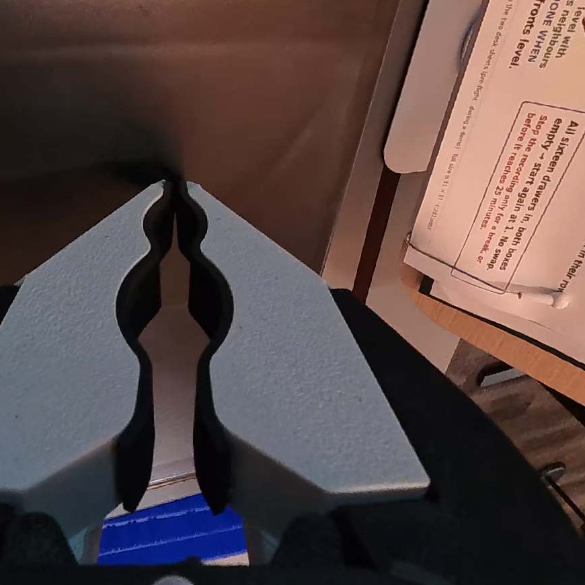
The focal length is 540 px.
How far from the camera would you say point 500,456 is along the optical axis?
7.8cm

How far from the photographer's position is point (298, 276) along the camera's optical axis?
101 mm

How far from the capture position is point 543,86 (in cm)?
31.6

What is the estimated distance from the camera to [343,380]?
0.083 metres

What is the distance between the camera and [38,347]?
0.077 metres

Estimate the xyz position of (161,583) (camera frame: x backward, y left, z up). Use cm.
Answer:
(-5.4, 1.3, -2.8)

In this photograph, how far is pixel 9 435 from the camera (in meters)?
0.065

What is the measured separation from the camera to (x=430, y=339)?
71.2 cm

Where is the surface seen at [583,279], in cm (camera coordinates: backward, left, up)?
(-37.1, -16.4, 1.2)

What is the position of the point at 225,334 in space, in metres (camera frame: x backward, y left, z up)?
(-0.086, 0.012, -0.006)

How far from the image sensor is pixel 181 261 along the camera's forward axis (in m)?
0.163

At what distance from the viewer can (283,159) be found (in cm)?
16.2
